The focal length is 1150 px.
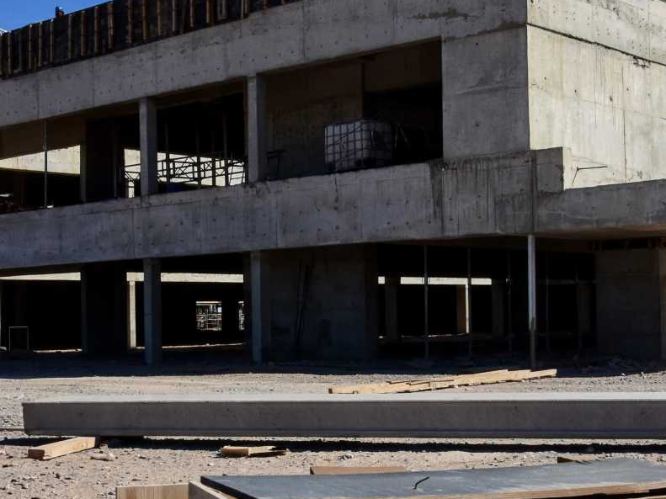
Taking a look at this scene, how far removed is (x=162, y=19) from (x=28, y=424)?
19.2 m

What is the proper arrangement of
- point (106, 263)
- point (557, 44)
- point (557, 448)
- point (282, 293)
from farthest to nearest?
point (106, 263)
point (282, 293)
point (557, 44)
point (557, 448)

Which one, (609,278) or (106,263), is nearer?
(609,278)

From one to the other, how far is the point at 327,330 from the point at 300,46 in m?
6.95

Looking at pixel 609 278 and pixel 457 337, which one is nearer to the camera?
pixel 609 278

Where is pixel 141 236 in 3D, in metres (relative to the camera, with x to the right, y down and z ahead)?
(-5.20, -0.36, 31.04)

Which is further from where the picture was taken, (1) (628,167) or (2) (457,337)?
(2) (457,337)

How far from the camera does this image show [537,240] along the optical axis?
2618cm

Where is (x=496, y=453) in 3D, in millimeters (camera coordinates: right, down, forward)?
(1736, 2166, 12147)

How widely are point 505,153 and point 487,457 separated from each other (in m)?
12.8

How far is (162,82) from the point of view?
101ft

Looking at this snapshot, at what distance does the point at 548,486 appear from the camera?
408cm

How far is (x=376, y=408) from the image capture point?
41.0 ft

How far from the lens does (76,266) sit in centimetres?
3658

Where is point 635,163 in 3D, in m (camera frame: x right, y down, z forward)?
(7.12, -2.02, 27.10)

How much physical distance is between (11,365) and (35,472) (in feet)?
73.4

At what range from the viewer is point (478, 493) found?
394 centimetres

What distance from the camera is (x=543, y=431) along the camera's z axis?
11976 mm

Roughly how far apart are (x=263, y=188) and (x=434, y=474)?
23.6m

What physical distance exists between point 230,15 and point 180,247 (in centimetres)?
611

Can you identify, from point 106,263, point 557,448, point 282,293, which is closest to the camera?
point 557,448

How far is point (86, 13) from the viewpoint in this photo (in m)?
32.8

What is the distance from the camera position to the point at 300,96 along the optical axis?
29.9m
